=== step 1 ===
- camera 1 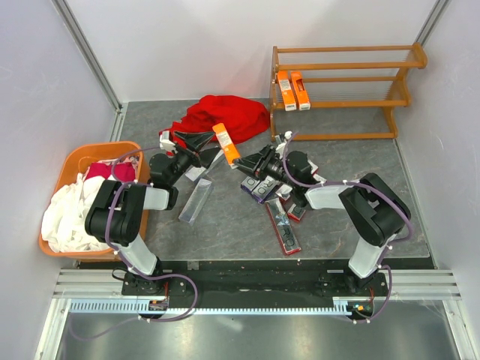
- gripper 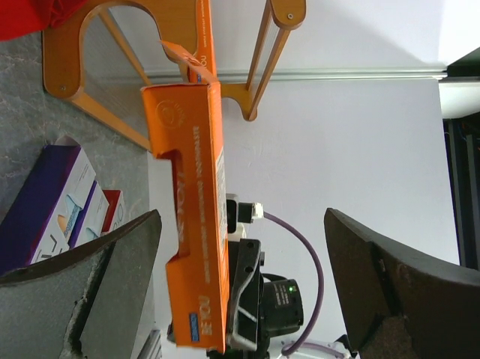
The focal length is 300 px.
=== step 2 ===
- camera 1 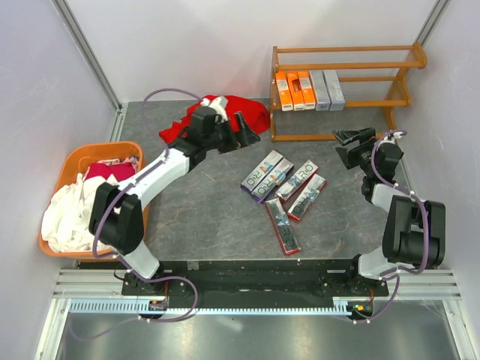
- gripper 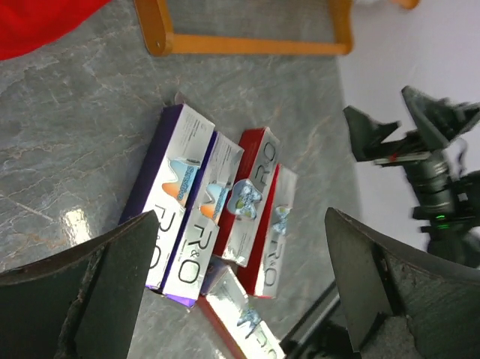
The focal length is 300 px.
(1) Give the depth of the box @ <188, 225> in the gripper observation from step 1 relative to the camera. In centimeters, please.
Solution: Approx. 15.4 cm
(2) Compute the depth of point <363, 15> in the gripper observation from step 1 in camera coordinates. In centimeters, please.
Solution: Approx. 66.4 cm
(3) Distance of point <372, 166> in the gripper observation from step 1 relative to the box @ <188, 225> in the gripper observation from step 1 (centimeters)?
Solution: Approx. 86.7 cm
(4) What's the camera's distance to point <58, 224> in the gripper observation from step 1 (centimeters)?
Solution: Approx. 27.5 cm
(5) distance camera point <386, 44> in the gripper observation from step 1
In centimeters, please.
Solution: Approx. 78.3 cm
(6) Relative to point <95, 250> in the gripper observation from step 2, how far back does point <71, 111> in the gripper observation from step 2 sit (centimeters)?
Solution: Approx. 17.8 cm
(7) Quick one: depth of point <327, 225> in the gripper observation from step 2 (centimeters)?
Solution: Approx. 14.6 cm
